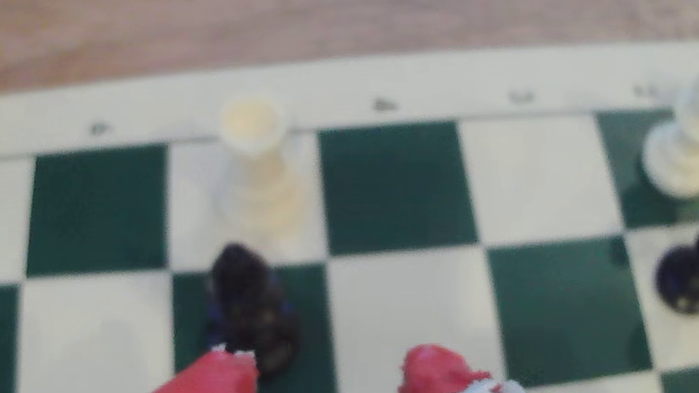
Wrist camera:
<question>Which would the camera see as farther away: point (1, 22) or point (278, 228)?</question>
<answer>Point (1, 22).</answer>
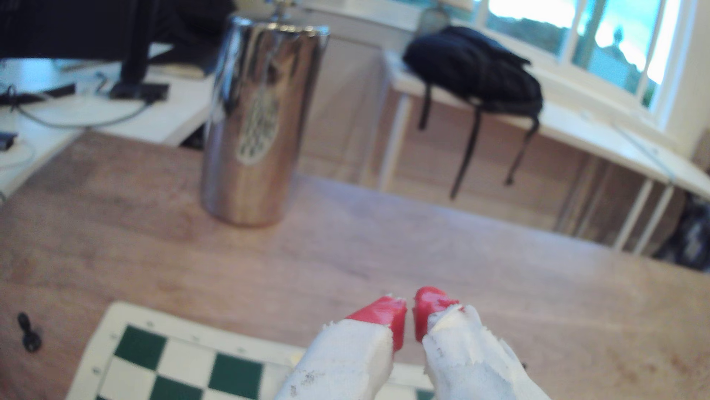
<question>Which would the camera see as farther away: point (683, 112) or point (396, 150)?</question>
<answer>Point (683, 112).</answer>
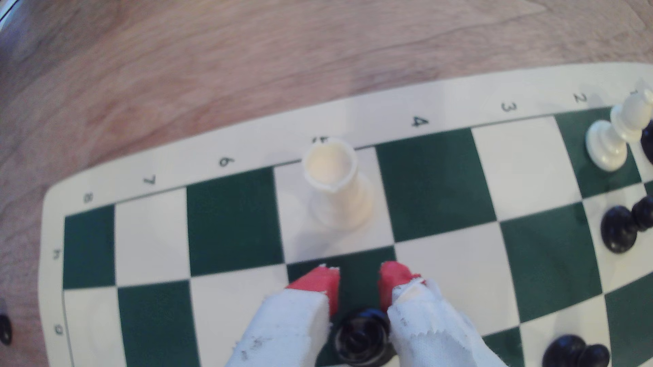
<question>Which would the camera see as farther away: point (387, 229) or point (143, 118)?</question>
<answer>Point (143, 118).</answer>
